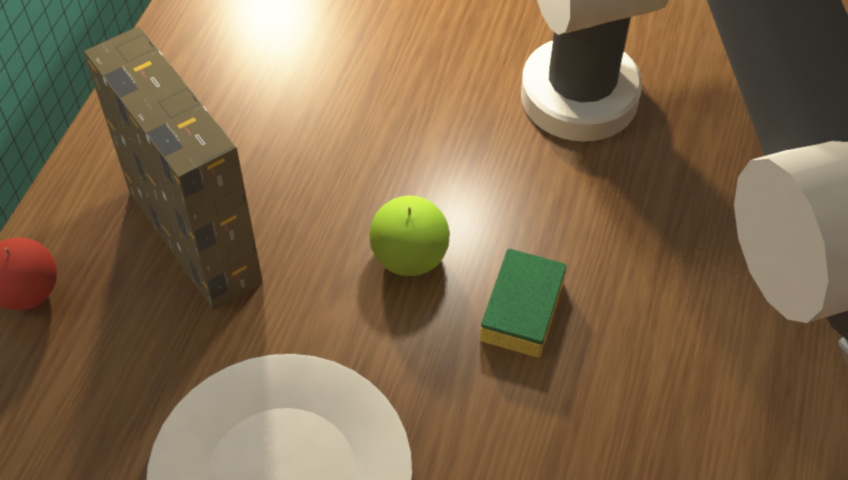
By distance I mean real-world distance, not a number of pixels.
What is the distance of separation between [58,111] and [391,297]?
78.7 centimetres

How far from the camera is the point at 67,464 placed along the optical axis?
102.4 centimetres

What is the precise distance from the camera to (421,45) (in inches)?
51.89

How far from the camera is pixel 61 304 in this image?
111.8cm

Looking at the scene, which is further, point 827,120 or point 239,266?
point 239,266

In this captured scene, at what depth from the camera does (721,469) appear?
102.5 centimetres

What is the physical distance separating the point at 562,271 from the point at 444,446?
7.96 inches

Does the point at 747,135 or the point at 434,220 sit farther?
the point at 747,135

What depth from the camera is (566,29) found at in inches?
43.57

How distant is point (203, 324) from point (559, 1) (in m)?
0.453

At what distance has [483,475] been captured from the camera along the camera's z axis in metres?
1.020

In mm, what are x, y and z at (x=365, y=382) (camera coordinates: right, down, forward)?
(-53, 128, 1053)

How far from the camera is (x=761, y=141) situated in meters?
0.704

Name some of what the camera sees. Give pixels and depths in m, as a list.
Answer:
- sponge (523,302): 1.086 m

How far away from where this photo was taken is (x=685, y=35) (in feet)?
4.363

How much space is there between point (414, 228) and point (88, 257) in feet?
1.074

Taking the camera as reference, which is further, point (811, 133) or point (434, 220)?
point (434, 220)

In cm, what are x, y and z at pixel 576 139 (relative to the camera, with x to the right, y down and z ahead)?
(16.0, -10.6, 123.2)
